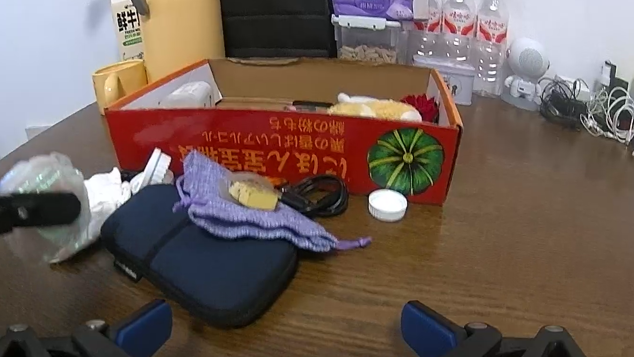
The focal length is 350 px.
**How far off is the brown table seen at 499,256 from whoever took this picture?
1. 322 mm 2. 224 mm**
2

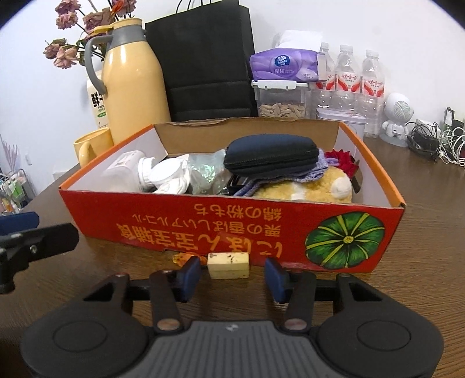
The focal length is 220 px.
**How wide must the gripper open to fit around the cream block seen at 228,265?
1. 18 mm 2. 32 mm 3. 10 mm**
2

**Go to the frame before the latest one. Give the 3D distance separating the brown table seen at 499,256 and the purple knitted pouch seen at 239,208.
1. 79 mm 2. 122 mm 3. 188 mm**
3

